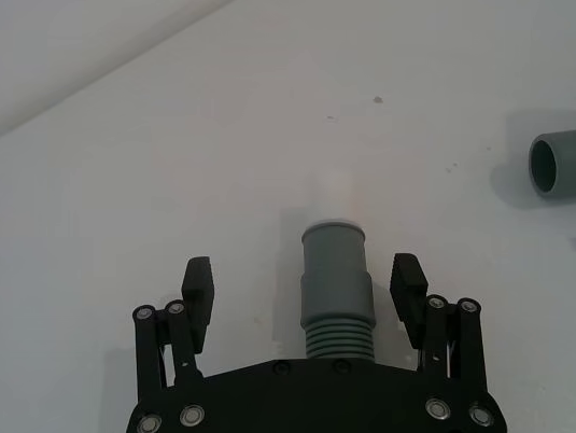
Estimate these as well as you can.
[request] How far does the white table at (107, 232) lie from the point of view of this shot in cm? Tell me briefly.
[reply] 24.8cm or so.
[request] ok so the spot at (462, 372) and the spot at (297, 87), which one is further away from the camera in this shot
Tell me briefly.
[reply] The spot at (297, 87), I'd say.
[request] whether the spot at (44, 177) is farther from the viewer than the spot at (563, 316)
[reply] yes
